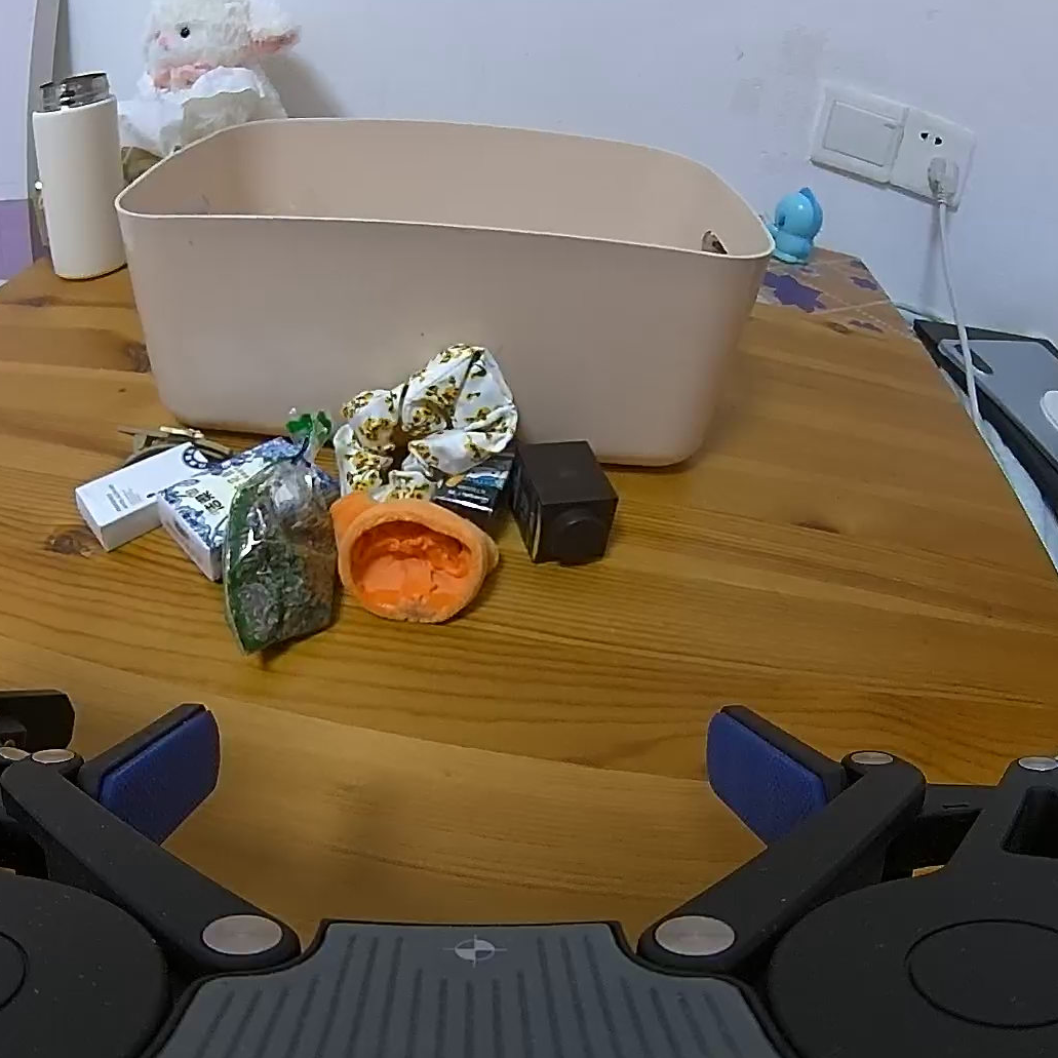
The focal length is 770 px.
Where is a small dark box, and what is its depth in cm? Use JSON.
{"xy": [560, 487], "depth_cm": 30.3}
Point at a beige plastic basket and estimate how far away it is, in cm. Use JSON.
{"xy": [304, 261], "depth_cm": 28.7}
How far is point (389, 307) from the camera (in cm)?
30.0
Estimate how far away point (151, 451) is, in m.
0.340
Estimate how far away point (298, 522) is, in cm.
27.6
